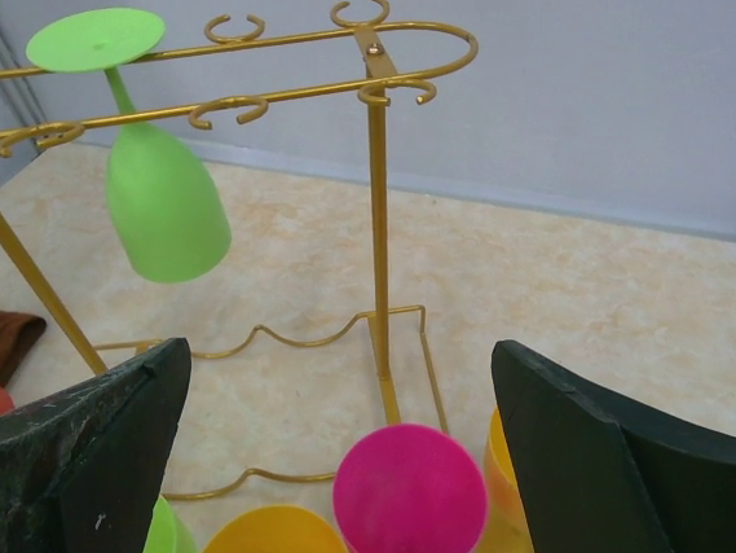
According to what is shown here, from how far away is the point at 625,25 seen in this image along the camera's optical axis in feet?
1.758

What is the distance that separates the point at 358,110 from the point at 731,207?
19.41 inches

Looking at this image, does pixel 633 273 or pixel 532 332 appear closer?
pixel 532 332

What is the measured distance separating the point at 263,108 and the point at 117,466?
156 mm

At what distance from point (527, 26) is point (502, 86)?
73mm

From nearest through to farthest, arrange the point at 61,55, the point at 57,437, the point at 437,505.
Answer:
the point at 57,437
the point at 61,55
the point at 437,505

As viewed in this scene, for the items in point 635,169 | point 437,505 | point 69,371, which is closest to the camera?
point 437,505

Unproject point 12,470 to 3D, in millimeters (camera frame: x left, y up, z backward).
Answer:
(51, -28, -70)

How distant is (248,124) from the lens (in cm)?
76.7

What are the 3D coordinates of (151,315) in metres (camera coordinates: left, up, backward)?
(0.249, -0.045, -0.575)

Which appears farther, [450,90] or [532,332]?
[450,90]

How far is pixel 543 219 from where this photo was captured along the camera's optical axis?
669 mm

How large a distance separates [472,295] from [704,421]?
0.815 feet

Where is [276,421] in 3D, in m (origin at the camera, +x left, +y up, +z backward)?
(0.088, -0.139, -0.480)

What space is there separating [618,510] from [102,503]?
0.309 ft

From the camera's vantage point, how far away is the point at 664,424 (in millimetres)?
88

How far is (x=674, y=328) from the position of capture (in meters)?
0.543

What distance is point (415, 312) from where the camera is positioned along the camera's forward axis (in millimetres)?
567

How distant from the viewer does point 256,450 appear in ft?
1.513

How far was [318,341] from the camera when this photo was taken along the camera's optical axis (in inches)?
21.23

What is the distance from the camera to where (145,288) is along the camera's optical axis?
60.6cm

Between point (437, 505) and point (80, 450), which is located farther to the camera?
point (437, 505)

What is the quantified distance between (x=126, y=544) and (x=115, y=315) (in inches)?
20.82
